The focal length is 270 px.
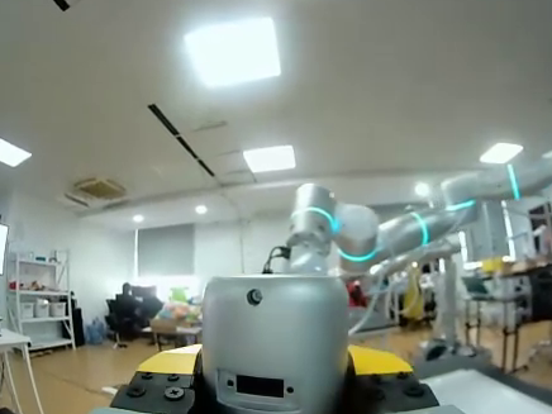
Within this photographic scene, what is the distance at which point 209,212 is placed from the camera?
16.100 ft

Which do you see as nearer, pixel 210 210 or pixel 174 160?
pixel 174 160

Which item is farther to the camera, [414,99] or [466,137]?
[466,137]

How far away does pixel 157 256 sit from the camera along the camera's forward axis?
5099mm

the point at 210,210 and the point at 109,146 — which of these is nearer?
the point at 109,146

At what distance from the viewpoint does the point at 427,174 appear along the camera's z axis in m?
4.002

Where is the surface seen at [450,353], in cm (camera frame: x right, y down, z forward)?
(148.7, 120.6, 166.8)

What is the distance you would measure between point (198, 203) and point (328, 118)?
2.714m

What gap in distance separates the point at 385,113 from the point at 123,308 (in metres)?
5.535

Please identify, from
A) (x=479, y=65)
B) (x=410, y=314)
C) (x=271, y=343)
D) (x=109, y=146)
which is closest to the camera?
(x=271, y=343)

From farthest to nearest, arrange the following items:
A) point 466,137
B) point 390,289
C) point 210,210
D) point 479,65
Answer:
1. point 210,210
2. point 390,289
3. point 466,137
4. point 479,65

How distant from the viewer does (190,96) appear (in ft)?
7.021

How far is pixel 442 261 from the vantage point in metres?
1.992

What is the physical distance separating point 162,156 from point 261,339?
3351 millimetres

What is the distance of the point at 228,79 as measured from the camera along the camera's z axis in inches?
75.46

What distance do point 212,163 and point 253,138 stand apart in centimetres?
79.5

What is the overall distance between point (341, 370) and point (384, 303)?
4845mm

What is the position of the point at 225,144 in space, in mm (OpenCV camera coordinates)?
(-576, -725, 3024)

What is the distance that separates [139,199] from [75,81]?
115.24 inches

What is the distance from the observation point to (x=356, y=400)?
6.0cm

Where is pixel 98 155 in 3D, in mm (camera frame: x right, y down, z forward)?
(-2132, -678, 2685)

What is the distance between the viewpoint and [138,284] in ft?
16.144

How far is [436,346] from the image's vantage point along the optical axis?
1.826 meters
